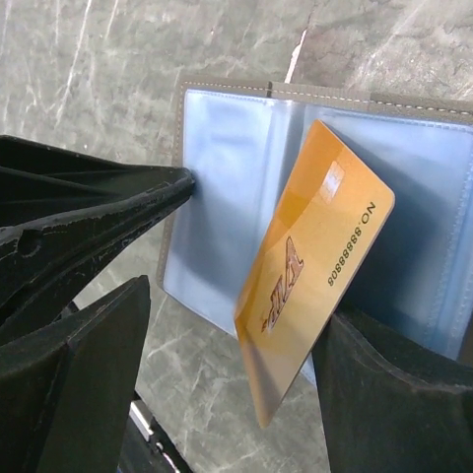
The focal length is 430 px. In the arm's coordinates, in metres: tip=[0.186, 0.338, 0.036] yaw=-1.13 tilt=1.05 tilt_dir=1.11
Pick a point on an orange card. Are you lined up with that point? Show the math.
Orange card: at (315, 256)
Spot straight below the gripper: (226, 288)
Error right in the image ≈ 0.038 m
Error up in the image ≈ 0.017 m
Image right, in the arm's axes = (cos(yaw), sin(yaw)) = (cos(-1.13), sin(-1.13)) = (0.427, -0.904)
Image up, in the arm's axes = (-sin(yaw), cos(yaw)) = (0.904, 0.427)
Move = error right * image right + error up * image up = 0.038 * (0.427, -0.904) + 0.017 * (0.904, 0.427) = (0.032, -0.027) m
Target = tip + move = (0.186, 0.338) + (0.032, -0.027) = (0.218, 0.311) m
Distance to move = sqrt(0.032^2 + (-0.027)^2) = 0.042 m
Lined up (within 0.02 m)? 0.042 >= 0.02, so no
